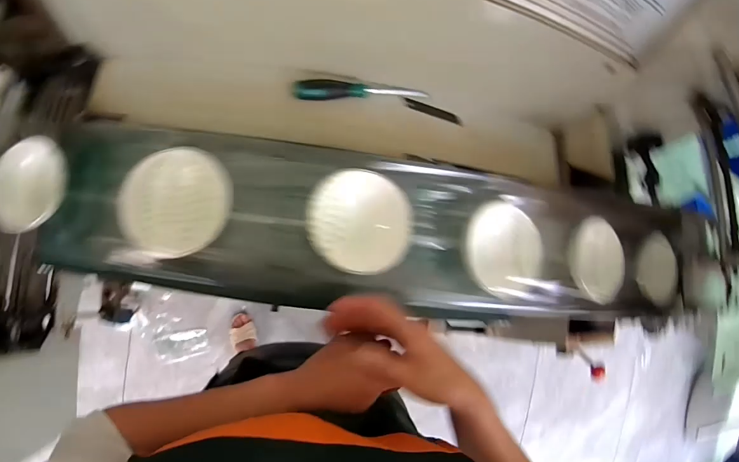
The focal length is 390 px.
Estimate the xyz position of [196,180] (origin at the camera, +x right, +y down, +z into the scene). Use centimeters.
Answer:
(-17.9, -5.3, 37.7)

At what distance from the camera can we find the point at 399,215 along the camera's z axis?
43.2 cm

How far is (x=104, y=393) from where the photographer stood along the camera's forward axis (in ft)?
3.45

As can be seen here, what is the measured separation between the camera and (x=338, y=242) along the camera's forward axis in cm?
41.0

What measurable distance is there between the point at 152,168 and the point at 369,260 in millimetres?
254

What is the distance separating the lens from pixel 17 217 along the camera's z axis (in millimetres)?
322

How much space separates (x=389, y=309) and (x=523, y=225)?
0.25 m

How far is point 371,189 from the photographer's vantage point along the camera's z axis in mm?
426

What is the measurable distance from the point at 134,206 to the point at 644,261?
2.444 feet

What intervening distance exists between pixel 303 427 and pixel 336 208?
226 millimetres

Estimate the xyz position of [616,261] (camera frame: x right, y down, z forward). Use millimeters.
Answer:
(378, 47, 502)

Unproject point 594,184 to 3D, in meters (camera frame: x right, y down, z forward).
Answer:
(0.500, -0.094, 0.749)

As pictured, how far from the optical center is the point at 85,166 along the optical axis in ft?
1.87

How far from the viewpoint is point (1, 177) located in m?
0.31

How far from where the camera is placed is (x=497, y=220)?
477mm

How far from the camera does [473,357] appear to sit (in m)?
1.37
